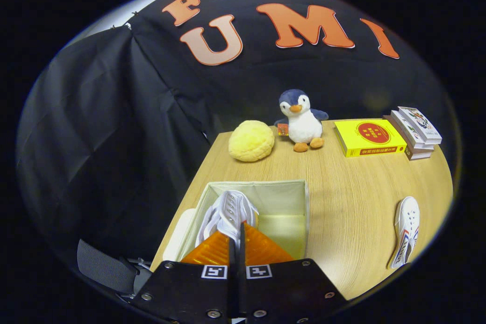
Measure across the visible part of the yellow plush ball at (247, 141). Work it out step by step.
True size ≈ 15.1 cm
Opposite edges: (228, 141), (275, 141)
Size in pixels = 275 - 228 = 47 px
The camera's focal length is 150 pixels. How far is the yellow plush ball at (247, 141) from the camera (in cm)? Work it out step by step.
Depth = focal length × true size / size in pixels = 150 × 15.1 / 47 = 48.2 cm
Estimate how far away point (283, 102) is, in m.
0.423
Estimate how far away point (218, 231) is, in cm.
12.3
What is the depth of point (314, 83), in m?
0.527
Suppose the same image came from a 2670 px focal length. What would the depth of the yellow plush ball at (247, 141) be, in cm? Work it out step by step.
Depth = focal length × true size / size in pixels = 2670 × 15.1 / 47 = 857.8 cm
